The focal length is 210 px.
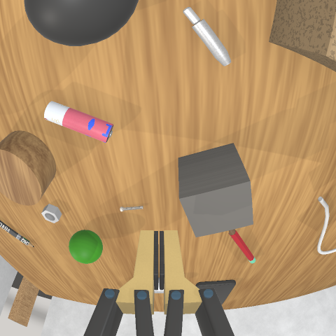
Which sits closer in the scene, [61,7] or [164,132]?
[61,7]

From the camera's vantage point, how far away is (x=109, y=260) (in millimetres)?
268

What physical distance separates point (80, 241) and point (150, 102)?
0.16 metres

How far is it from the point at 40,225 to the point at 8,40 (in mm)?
218

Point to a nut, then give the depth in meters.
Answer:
(52, 211), 0.196 meters

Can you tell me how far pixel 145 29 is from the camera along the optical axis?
0.11 meters

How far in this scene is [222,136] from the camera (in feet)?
0.49

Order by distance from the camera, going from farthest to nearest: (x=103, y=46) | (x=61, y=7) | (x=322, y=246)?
(x=322, y=246) > (x=103, y=46) > (x=61, y=7)

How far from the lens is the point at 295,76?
0.385ft

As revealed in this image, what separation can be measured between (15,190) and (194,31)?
186 millimetres

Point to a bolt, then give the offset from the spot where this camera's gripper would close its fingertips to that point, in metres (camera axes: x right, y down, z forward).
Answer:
[131, 208], offset (-0.029, -0.007, 0.069)

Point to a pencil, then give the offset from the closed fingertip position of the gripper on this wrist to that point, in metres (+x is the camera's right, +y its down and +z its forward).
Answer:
(241, 245), offset (0.092, 0.044, 0.098)

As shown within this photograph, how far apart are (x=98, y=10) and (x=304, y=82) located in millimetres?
137

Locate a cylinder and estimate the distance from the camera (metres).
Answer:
[21,167], 0.132 metres

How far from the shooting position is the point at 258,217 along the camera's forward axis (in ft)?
0.67

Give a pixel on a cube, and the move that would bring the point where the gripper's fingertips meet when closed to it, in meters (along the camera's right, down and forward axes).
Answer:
[215,190], offset (0.033, -0.032, -0.003)

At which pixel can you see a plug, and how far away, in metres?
[208,37], 0.100 metres

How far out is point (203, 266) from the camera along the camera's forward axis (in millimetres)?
270

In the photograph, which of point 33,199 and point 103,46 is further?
point 33,199

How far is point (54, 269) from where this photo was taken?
0.32m

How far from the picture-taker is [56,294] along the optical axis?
435 mm

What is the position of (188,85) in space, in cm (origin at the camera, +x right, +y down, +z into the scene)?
(1.4, -5.3, 12.7)

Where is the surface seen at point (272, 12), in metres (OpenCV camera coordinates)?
(0.067, -0.096, 0.093)
